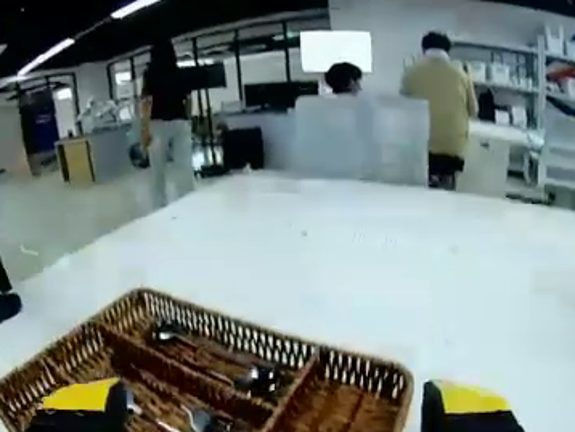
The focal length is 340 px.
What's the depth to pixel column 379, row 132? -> It's about 100.3 cm away.
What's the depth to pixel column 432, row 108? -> It's about 188.8 cm away.
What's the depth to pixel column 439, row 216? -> It's about 73.9 cm away.
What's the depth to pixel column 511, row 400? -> It's about 25.8 cm away.
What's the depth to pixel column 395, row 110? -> It's about 97.2 cm away.
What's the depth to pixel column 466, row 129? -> It's about 193.2 cm away.
